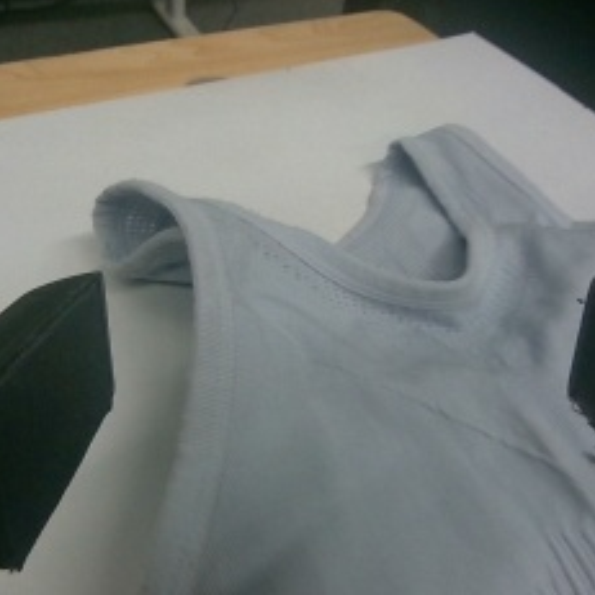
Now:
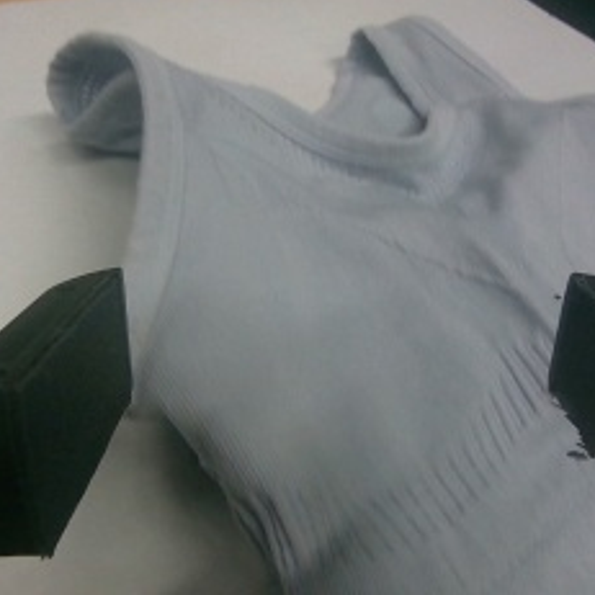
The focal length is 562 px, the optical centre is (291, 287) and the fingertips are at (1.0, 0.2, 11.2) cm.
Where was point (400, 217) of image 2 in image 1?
[443, 378]
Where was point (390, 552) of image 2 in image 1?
out of view
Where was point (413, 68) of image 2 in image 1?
[450, 181]
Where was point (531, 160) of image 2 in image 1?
[574, 304]
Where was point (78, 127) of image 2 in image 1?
[124, 266]
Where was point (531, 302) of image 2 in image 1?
[579, 484]
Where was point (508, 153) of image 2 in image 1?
[550, 292]
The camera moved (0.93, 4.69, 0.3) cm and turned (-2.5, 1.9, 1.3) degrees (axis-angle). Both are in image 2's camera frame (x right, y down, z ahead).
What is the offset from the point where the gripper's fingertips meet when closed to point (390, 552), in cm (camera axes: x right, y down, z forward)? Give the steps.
Same point in image 1: out of view, so can't triangulate
Depth ~ 14.8 cm
Right of the camera = (x - centre x) * depth / focal length = (390 - 291) * 14.8 / 562 = 2.6 cm
Down from the camera = (y - centre y) * depth / focal length = (552 - 287) * 14.8 / 562 = 7.0 cm
From the fingertips = (right, down, depth) - fingertips = (2.6, 7.0, 14.8) - (1.0, 0.2, 11.2) = (1.6, 6.8, 3.6) cm
Is that point where the fingertips would close? no
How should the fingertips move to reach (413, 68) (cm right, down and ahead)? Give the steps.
Same point in image 1: (450, 181)
Lens distortion: small
Corrected for the turn = (450, 181) rotated by (2.5, -1.9, -1.3) degrees = (429, 153)
Disparity in y = 153 - 68 = 85 px
Pixels from centre = 153 - 287 = -134 px
Depth = (focal length * move down - pixels from centre * move ahead) / disparity = (562 * 4.69 - (-134) * 0.3) / 85 = (2635.78 - (-40.2)) / 85 = 2675.98 / 85 = 31.5 cm
Right of the camera = (x - centre x) * depth / focal length = (413 - 291) * 31.5 / 562 = 6.8 cm
Down from the camera = (y - centre y) * depth / focal length = (68 - 287) * 31.5 / 562 = -12.3 cm
From the fingertips = (right, down, depth) - fingertips = (6.8, -12.3, 31.5) - (1.0, 0.2, 11.2) = (5.8, -12.5, 20.3) cm
Is that point where the fingertips would close? no
